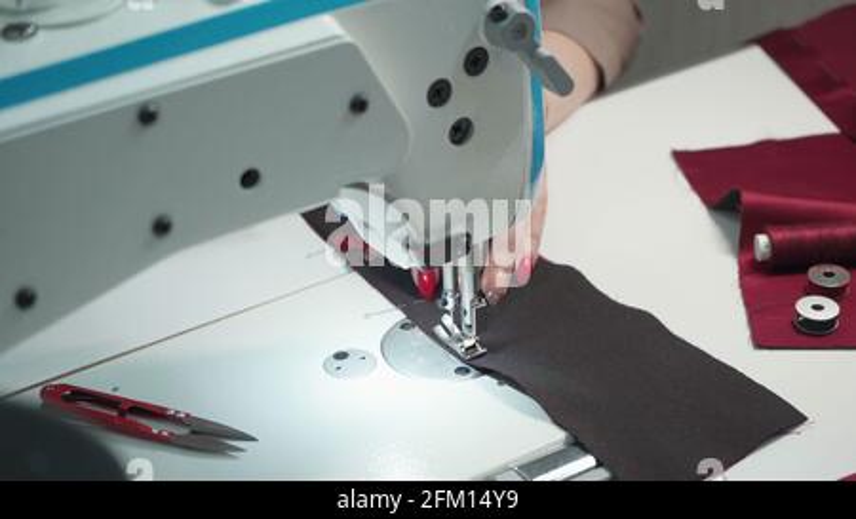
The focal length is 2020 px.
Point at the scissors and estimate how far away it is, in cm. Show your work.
Pixel: (147, 411)
Opposite edges: (40, 392), (255, 440)
Size in the image = √((255 - 40)² + (440 - 392)²) = 220 px
Real size ≈ 9.5 cm
Distance from the camera = focal length × real size / size in the image = 2020 × 9.5 / 220 = 87.2 cm
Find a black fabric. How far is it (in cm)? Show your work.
Pixel: (609, 373)
Opposite edges: (309, 221), (765, 442)
Size in the image = √((765 - 309)² + (442 - 221)²) = 507 px
Real size ≈ 22.2 cm
Distance from the camera = focal length × real size / size in the image = 2020 × 22.2 / 507 = 88.4 cm
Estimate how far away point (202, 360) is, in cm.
90.9
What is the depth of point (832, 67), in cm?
113.3
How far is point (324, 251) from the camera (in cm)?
98.5
